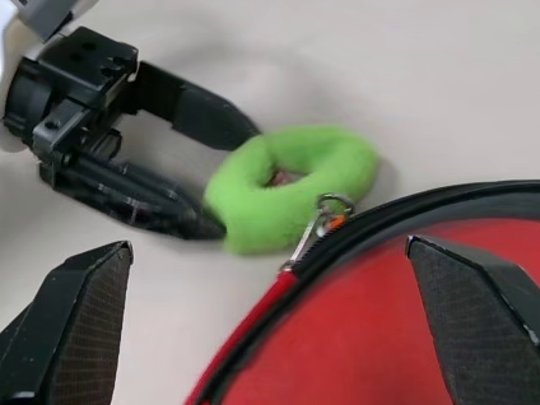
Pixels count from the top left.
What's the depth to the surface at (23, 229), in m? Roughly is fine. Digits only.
0.26

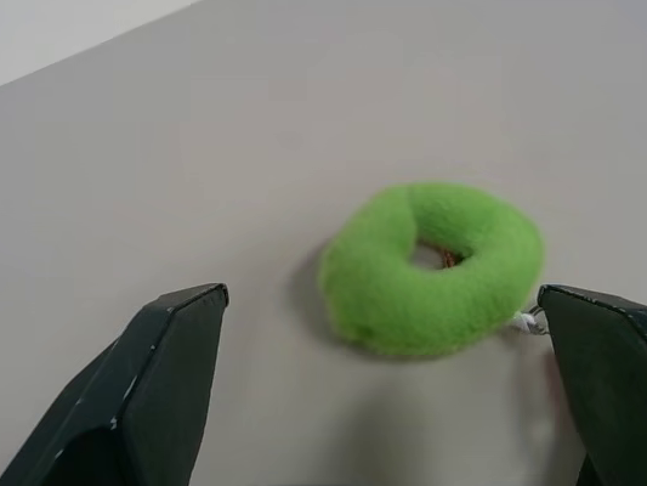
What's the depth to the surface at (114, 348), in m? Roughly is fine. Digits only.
0.07

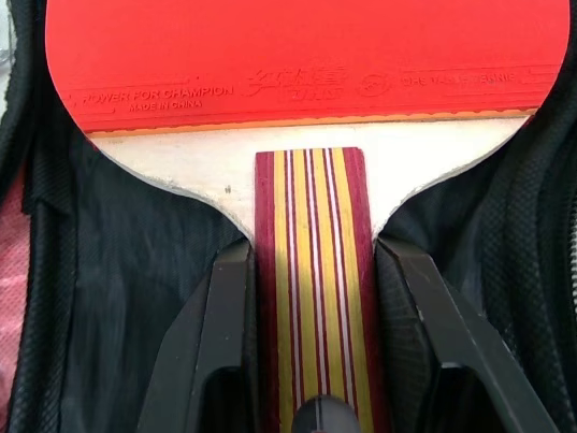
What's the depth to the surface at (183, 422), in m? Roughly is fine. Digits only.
0.05

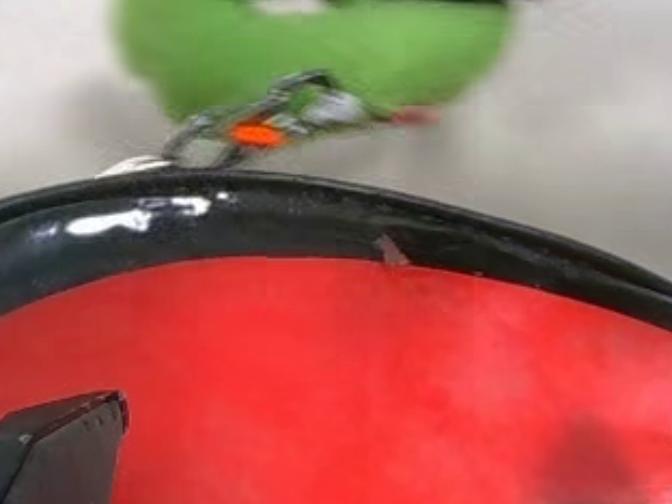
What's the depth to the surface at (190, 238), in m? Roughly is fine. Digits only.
0.15

